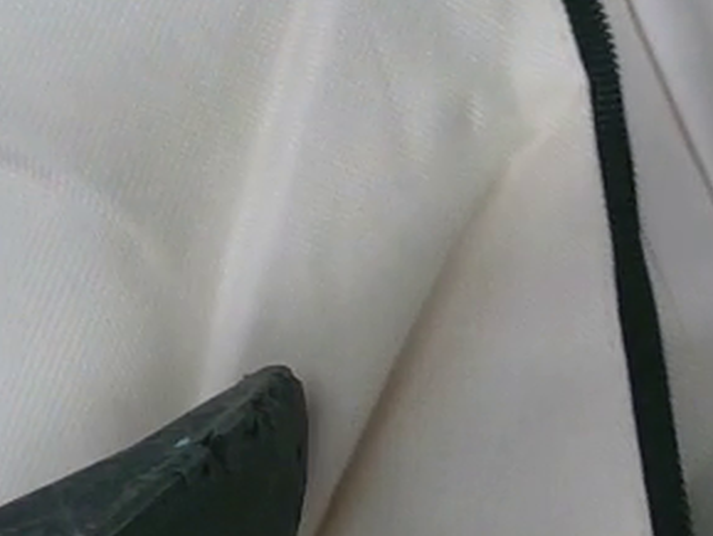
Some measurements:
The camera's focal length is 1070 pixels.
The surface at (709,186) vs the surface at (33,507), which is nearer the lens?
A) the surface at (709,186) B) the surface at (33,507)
B
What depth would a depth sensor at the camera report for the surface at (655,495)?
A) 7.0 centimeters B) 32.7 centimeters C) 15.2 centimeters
C
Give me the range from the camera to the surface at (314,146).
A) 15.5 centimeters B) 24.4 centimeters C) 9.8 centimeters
A
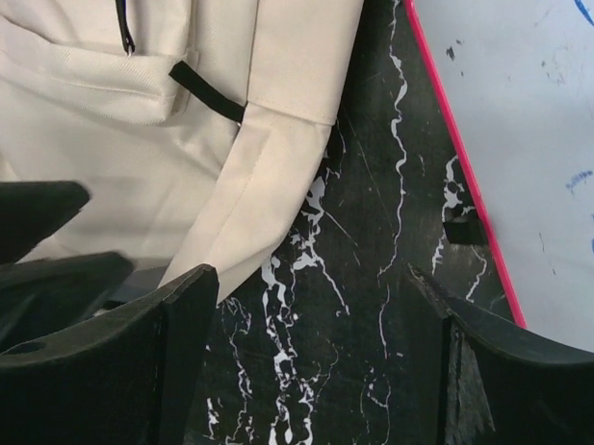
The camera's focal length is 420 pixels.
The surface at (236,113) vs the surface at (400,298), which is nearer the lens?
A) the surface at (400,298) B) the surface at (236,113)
B
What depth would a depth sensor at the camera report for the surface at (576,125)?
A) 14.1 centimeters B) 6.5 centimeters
A
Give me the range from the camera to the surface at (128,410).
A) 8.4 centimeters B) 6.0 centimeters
A
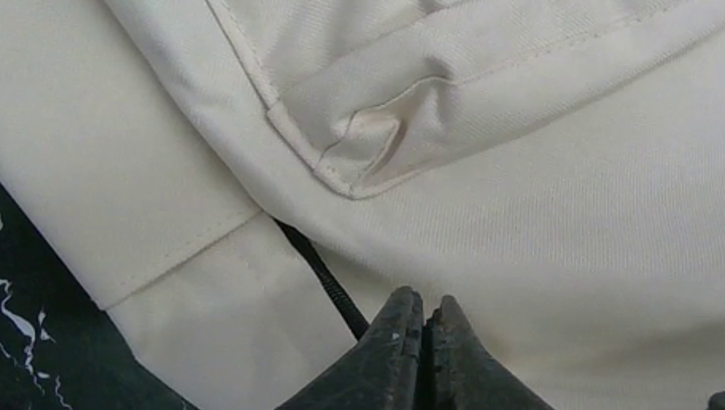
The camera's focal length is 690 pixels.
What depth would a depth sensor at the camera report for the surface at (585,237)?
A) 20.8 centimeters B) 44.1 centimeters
A
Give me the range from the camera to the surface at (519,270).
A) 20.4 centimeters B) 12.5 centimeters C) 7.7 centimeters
A
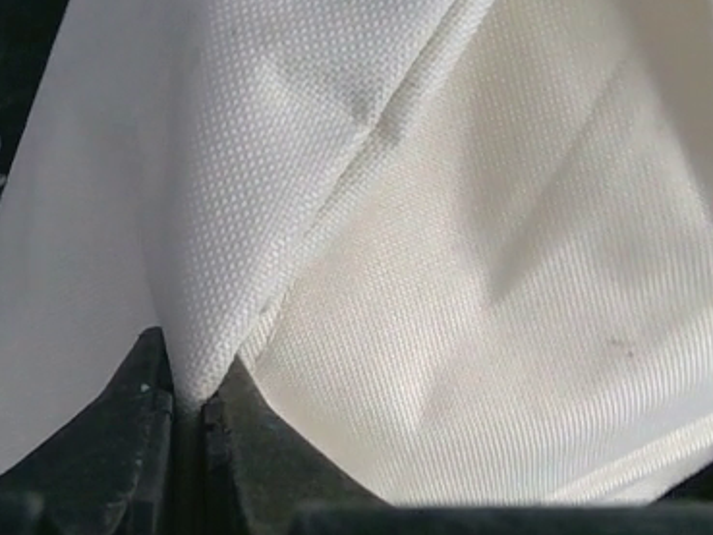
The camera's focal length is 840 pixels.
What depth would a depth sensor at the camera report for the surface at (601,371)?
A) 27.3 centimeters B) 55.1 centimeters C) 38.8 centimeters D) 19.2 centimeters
D
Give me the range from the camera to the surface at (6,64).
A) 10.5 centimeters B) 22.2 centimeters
B
